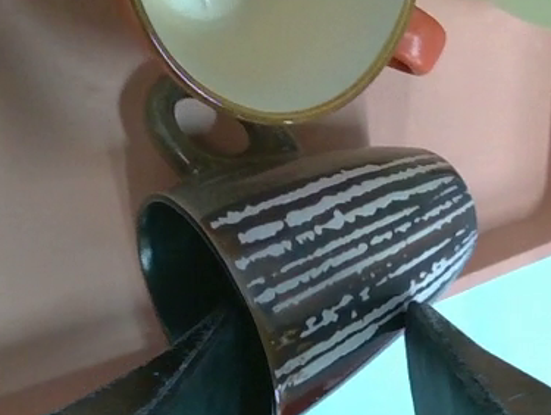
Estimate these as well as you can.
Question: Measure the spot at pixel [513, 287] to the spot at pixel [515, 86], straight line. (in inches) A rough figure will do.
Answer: Close to 4 inches.

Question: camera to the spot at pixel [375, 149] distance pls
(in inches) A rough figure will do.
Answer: Approximately 6 inches.

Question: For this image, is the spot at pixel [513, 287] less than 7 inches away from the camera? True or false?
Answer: False

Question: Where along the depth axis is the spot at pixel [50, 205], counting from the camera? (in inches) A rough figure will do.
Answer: Its depth is about 7 inches.

